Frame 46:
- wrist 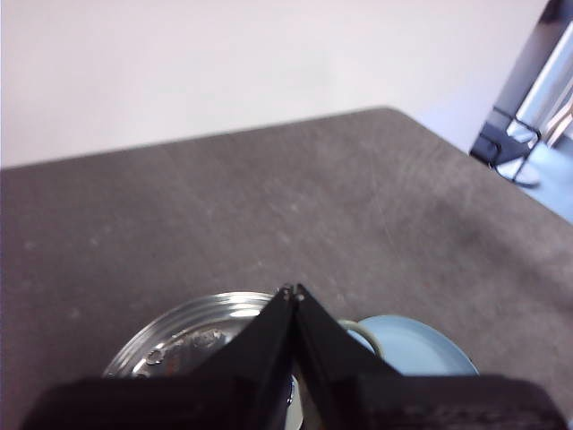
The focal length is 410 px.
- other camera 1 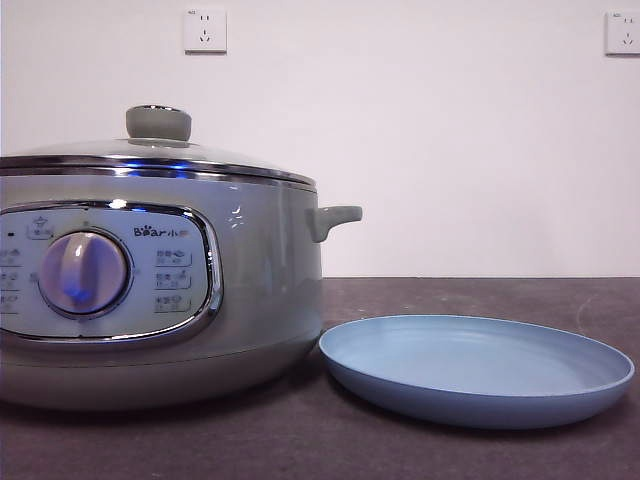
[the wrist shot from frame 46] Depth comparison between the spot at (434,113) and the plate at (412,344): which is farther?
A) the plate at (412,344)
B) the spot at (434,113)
B)
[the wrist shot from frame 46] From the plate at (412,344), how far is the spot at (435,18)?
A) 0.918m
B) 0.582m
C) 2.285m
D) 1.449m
A)
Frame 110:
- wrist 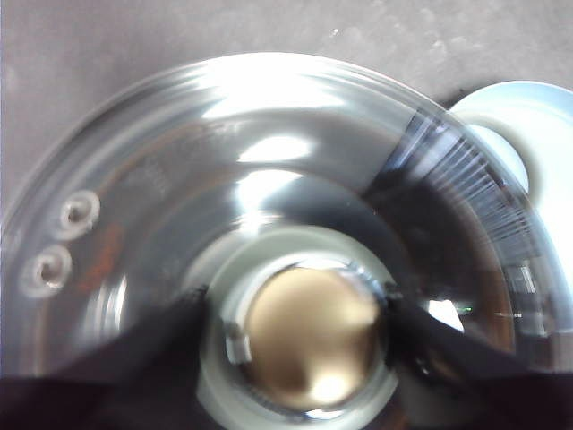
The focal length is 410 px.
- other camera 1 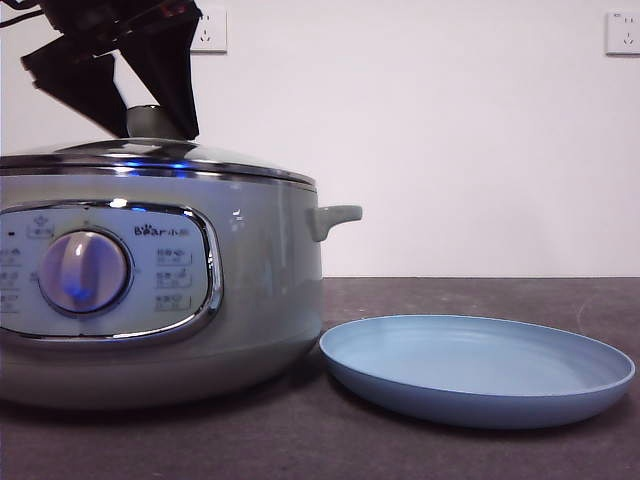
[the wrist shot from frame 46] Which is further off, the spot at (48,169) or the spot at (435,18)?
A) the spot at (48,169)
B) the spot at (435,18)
B)
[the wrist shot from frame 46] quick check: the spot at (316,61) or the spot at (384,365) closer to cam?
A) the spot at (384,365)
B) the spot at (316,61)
A)
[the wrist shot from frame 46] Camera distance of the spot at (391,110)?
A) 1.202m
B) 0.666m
A)
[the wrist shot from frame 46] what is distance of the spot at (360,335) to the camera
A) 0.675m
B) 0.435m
B)
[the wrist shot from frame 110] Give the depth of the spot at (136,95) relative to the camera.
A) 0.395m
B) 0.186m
B)
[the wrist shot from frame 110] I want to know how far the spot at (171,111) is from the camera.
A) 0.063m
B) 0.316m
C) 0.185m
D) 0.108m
C)
